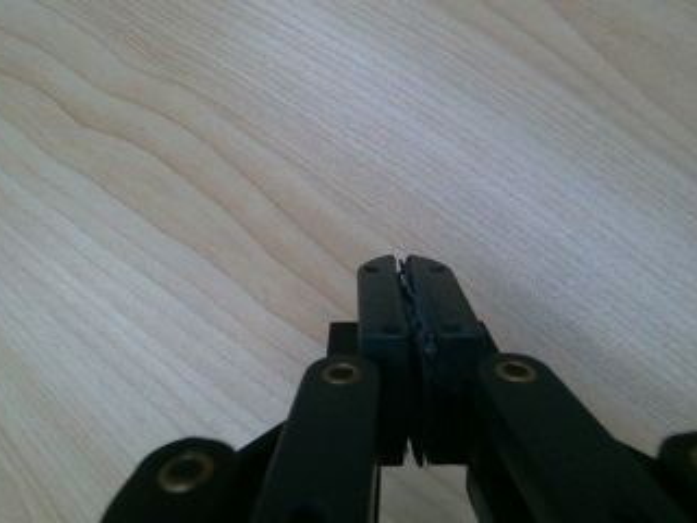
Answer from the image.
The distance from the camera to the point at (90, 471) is 0.143m.
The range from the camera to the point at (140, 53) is 0.174m.
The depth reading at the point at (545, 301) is 0.136m.
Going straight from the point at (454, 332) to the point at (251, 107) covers 0.120m.
